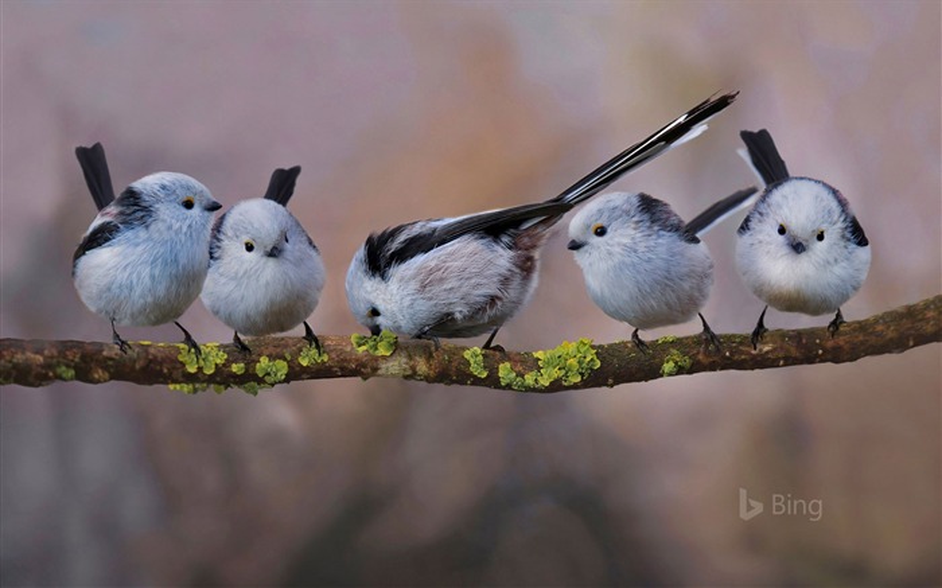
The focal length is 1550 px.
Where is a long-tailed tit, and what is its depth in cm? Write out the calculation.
Pixel: (481, 252)
Edges: (359, 322), (734, 98)
Apparent size = √((734 - 359)² + (322 - 98)²) = 437 px
Actual size ≈ 13.3 cm
Distance = focal length × actual size / apparent size = 1550 × 13.3 / 437 = 47.2 cm
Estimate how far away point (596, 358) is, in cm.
46.9
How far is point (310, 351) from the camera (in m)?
0.454
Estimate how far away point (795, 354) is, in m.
0.471
